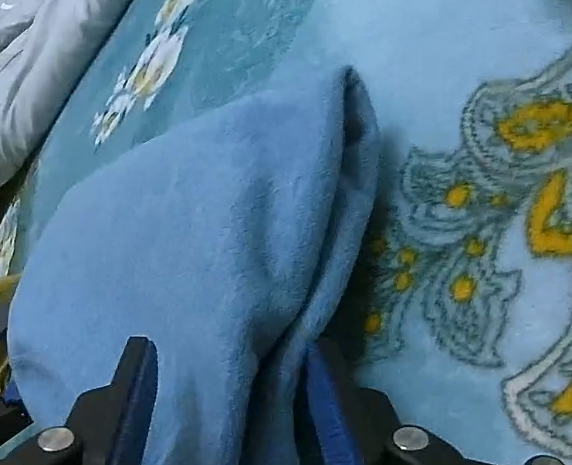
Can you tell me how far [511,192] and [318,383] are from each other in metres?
0.076

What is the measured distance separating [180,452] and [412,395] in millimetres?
69

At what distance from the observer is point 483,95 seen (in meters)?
0.141

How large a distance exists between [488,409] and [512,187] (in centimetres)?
6.2

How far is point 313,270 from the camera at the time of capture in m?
0.138

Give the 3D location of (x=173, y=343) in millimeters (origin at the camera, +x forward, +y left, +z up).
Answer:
(142, 35, -35)

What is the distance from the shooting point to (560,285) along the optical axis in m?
0.108

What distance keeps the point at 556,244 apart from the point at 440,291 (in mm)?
38

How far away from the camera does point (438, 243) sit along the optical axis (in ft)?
0.460

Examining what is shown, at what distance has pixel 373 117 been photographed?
152 mm

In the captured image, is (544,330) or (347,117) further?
(347,117)

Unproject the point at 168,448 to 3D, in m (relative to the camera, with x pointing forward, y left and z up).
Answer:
(0.126, 0.033, -0.064)

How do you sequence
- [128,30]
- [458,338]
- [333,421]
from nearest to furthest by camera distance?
[333,421], [458,338], [128,30]

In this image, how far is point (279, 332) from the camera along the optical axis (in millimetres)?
134

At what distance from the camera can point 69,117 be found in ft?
1.946

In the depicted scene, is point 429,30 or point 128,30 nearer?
point 429,30

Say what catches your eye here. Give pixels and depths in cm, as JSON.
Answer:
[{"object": "grey floral quilt", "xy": [45, 23], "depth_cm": 66.9}]

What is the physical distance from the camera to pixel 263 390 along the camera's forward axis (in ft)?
0.436
